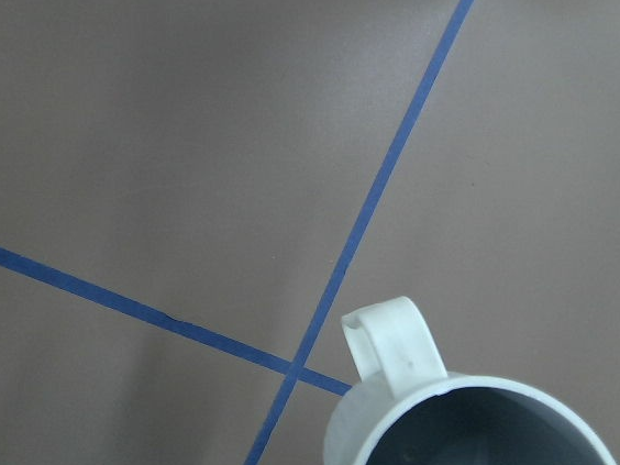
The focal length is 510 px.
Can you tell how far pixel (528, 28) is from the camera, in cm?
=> 40.3 centimeters.
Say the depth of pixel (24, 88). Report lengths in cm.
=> 29.4 centimeters.
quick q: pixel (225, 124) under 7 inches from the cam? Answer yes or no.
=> No.
